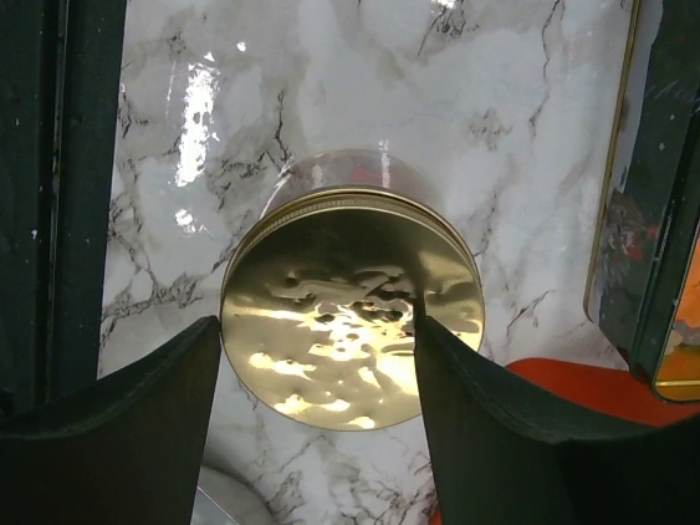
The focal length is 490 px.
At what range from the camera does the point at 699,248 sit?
197mm

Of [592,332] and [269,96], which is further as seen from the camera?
[592,332]

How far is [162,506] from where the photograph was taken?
9.8 cm

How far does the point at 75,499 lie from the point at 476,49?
0.590 feet

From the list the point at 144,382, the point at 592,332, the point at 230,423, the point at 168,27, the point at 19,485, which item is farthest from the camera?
the point at 230,423

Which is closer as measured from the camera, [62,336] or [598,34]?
[598,34]

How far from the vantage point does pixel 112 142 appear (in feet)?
0.639

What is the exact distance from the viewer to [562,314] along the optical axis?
23.1 cm

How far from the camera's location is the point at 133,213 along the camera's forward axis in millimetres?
205

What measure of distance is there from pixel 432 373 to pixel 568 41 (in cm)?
13.5

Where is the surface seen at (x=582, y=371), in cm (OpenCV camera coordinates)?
(11.3, 5.3, 23.8)

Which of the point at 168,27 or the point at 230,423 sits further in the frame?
the point at 230,423

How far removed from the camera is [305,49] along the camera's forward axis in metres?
0.178

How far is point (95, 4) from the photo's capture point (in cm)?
17.2

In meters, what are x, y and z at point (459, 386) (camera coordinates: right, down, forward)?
(0.021, 0.024, 0.097)

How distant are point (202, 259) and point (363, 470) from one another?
15.3 cm

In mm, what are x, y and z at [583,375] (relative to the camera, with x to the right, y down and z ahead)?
(112, 54, 235)

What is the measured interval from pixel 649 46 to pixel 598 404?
0.478ft

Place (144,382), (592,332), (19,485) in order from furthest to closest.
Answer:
(592,332) > (144,382) > (19,485)

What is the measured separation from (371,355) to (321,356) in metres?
0.015

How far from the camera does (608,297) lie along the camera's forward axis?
0.205 metres

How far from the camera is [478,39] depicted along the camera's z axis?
0.583 ft

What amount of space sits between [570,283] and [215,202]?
0.529 ft
